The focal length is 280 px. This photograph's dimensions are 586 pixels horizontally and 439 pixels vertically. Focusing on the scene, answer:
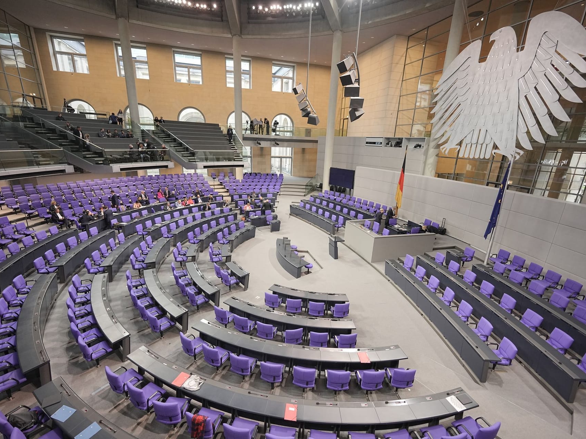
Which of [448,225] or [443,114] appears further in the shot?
[448,225]

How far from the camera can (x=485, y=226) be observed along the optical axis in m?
12.6

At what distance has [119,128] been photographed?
845 inches

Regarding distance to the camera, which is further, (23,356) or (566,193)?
(566,193)

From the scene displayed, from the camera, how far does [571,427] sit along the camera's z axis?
4.89 metres

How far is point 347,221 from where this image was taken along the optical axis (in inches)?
540

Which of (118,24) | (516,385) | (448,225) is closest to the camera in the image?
(516,385)

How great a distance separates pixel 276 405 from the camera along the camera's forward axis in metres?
4.51

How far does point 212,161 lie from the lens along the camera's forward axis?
21.7m

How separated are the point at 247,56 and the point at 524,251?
91.3 ft

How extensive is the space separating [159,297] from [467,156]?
1165 centimetres

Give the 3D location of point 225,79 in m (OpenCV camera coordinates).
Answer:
(-6.69, -13.86, 27.48)

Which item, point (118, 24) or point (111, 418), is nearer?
point (111, 418)

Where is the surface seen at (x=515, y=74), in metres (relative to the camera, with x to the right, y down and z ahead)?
(6.51, -4.26, 8.16)

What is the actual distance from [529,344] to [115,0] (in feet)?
92.3

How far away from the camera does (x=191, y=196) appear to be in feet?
64.3

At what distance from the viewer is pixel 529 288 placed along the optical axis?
867cm

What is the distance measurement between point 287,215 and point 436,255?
10.2 metres

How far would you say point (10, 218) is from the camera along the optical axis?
1288cm

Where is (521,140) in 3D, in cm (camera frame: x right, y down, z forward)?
(665, -231, 812)

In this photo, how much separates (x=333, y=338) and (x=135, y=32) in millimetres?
27630

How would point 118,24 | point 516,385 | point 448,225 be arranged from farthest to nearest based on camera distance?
point 118,24, point 448,225, point 516,385

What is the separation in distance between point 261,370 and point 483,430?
3.63m
